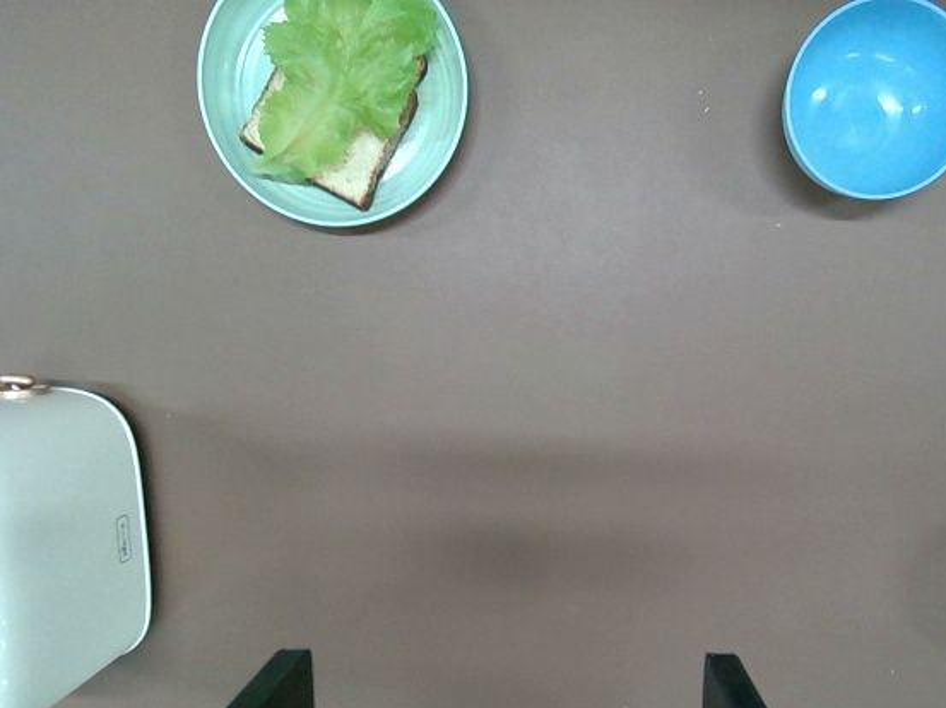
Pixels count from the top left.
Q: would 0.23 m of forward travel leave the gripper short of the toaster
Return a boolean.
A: True
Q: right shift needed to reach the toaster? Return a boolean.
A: False
